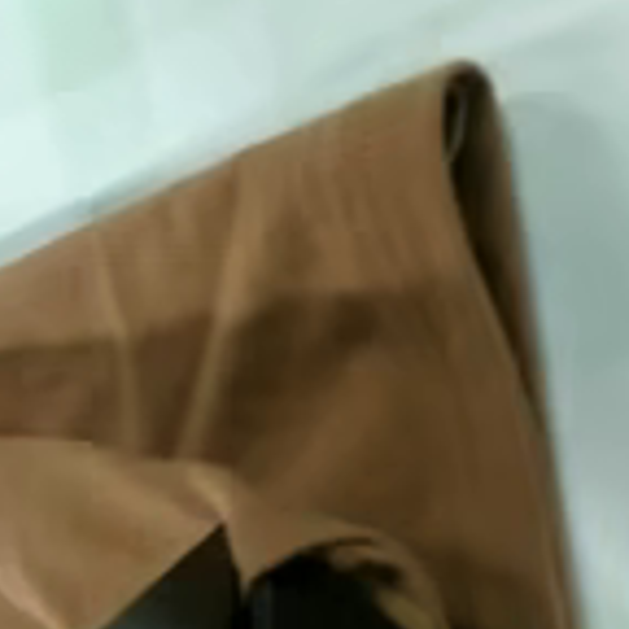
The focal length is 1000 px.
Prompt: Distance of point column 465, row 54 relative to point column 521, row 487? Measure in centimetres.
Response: 7.6 centimetres

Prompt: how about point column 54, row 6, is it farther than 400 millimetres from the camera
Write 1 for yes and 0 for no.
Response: 0

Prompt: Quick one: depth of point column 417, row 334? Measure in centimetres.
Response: 18.8 centimetres

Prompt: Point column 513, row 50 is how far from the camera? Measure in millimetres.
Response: 167 millimetres

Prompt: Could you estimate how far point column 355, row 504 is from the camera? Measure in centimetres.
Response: 19.8 centimetres

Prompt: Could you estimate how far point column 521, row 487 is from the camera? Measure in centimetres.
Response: 18.0 centimetres

